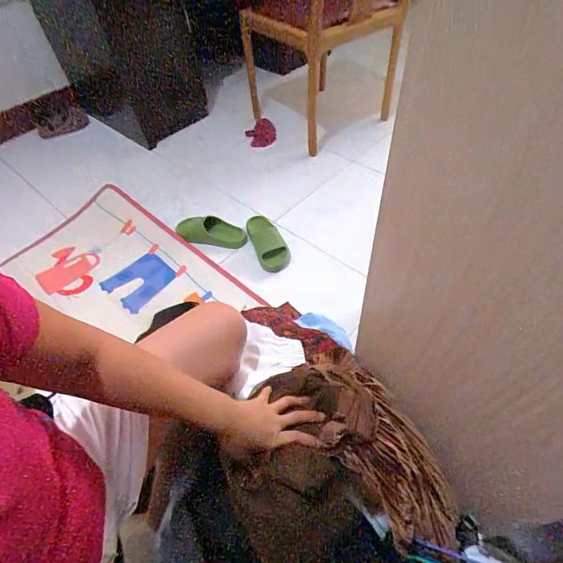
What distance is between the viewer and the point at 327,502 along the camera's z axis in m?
0.56

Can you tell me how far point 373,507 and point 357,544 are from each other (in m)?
0.06

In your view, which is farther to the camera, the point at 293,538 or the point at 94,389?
the point at 293,538

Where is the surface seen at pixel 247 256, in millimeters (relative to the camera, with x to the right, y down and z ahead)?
(-114, -83, 1207)

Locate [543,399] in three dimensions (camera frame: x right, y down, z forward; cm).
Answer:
(35.0, 15.7, 48.6)

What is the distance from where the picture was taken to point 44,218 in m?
1.34

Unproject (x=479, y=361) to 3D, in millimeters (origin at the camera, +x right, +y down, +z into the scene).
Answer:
(290, 118, 533)

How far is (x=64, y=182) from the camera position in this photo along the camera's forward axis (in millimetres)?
1411

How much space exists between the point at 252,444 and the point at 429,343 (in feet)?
1.02

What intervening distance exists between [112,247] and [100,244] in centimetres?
5.3

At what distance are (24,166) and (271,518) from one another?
153.4cm

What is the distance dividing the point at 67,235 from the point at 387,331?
1193 mm

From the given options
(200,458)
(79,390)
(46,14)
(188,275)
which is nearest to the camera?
(79,390)

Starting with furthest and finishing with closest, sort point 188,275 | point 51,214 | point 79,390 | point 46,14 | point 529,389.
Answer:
1. point 51,214
2. point 188,275
3. point 46,14
4. point 529,389
5. point 79,390

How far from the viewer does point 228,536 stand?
1.878 feet

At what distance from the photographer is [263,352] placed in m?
0.72

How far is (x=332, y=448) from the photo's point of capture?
54.3 cm

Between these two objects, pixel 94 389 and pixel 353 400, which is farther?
pixel 353 400

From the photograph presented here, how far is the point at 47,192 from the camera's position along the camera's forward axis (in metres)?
1.39

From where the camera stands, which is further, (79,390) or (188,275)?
(188,275)

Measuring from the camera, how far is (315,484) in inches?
21.80

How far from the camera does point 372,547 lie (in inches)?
21.32

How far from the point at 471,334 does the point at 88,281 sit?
1092 mm
